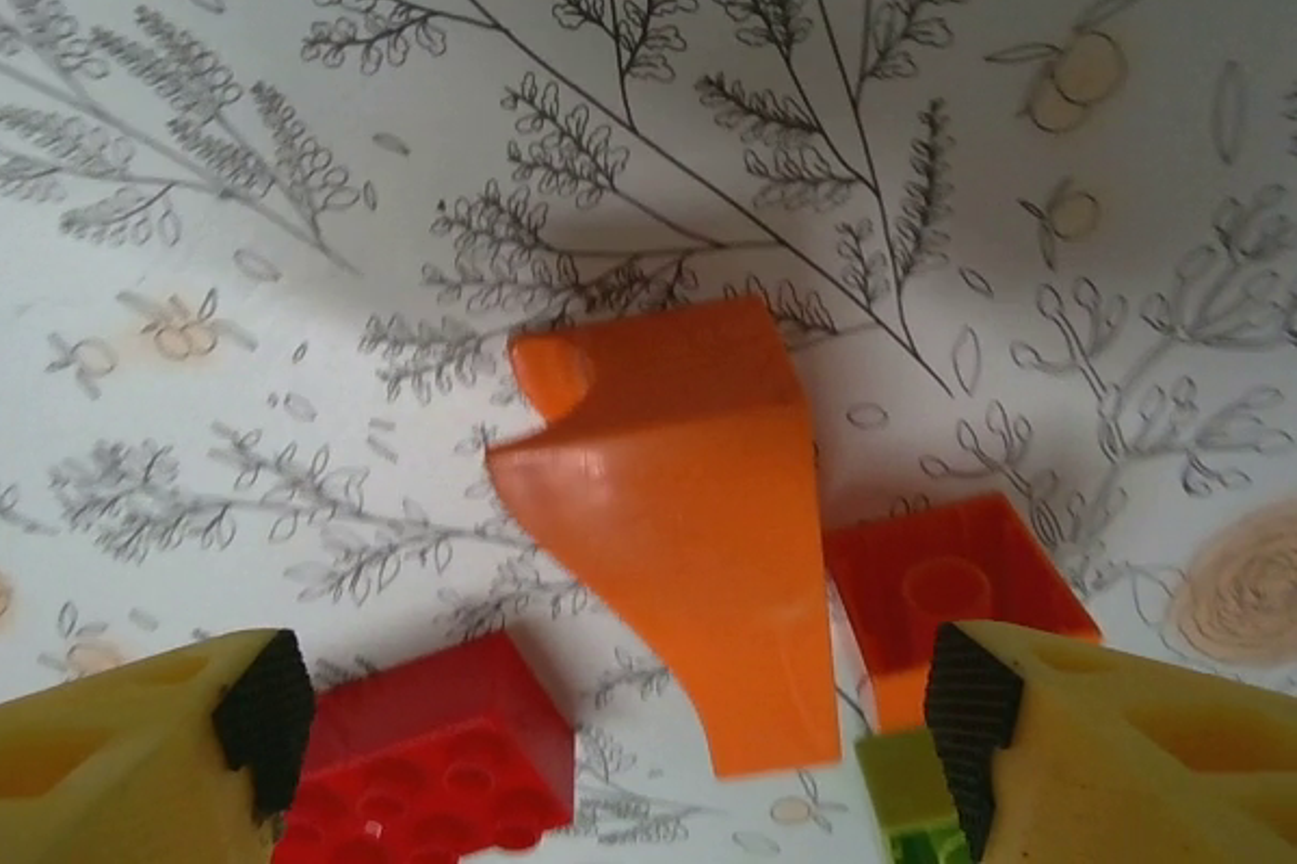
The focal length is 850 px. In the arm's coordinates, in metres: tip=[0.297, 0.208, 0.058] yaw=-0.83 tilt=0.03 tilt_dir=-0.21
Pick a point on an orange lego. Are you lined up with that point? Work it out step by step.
Orange lego: at (663, 483)
Going straight down, the gripper lands at: (616, 579)
Gap right in the picture ~ 0.006 m
Gap up in the picture ~ 0.014 m
Picture right, in the arm's axes = (cos(yaw), sin(yaw)) = (cos(-0.83), sin(-0.83)) = (0.675, -0.738)
Picture up, in the arm's axes = (-sin(yaw), cos(yaw)) = (0.738, 0.675)
Move = gap right * picture right + gap up * picture up = 0.006 * (0.675, -0.738) + 0.014 * (0.738, 0.675) = (0.014, 0.005) m
Goal = tip + move = (0.297, 0.208) + (0.014, 0.005) = (0.311, 0.213) m
Length of the move = sqrt(0.014**2 + 0.005**2) = 0.015 m
Lined up (within 0.02 m)? 0.015 < 0.02, so yes
